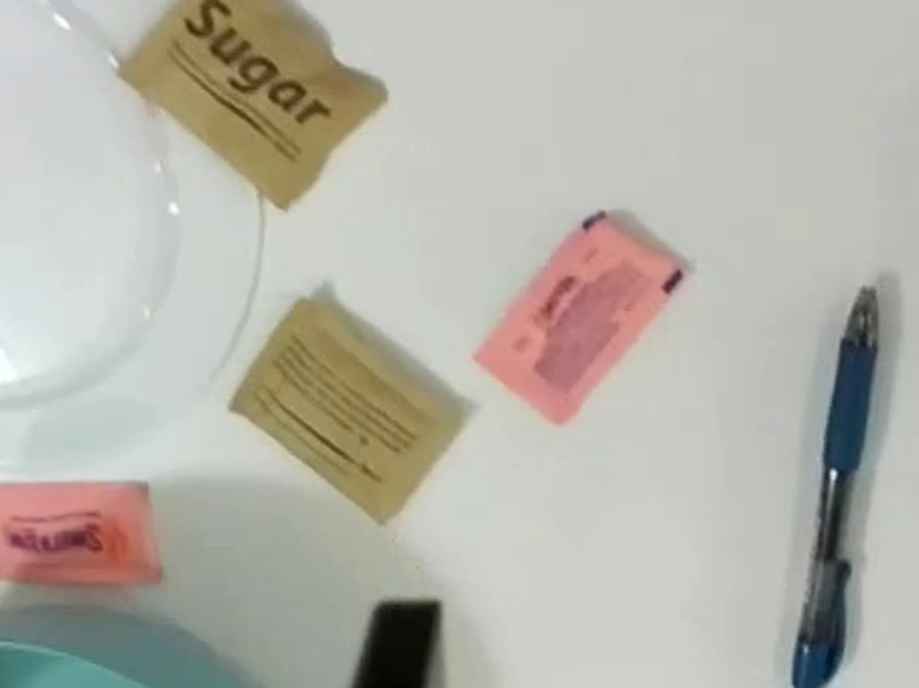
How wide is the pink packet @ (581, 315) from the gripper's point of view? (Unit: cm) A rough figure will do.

3

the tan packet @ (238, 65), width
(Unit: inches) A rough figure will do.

2

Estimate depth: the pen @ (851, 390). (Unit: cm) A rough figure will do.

43

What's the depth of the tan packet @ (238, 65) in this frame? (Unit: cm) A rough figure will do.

41

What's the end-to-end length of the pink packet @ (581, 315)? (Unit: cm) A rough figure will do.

6

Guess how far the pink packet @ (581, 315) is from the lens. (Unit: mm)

436

